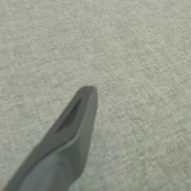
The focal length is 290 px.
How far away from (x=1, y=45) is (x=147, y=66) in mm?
79

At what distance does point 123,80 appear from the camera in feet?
0.468

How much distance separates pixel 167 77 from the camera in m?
0.143

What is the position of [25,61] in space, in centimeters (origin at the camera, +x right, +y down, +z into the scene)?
(-3.4, -1.8, 15.3)

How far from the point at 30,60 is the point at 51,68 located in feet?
0.043

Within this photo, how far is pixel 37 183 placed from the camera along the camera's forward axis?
7.2cm

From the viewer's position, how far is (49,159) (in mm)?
78

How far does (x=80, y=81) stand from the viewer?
143 millimetres

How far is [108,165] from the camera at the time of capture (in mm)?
112

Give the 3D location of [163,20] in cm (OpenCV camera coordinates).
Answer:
(4.5, -4.9, 17.9)

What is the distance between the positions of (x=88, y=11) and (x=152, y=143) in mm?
106

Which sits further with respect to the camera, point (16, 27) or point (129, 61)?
point (16, 27)

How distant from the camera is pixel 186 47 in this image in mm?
160

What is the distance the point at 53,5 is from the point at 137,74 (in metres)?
0.085

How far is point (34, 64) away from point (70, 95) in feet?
0.096

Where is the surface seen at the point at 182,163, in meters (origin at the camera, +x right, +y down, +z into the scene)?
(0.035, 0.027, 0.111)

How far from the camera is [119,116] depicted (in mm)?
127

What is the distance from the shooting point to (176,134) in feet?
0.394

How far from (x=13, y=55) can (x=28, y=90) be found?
28 mm
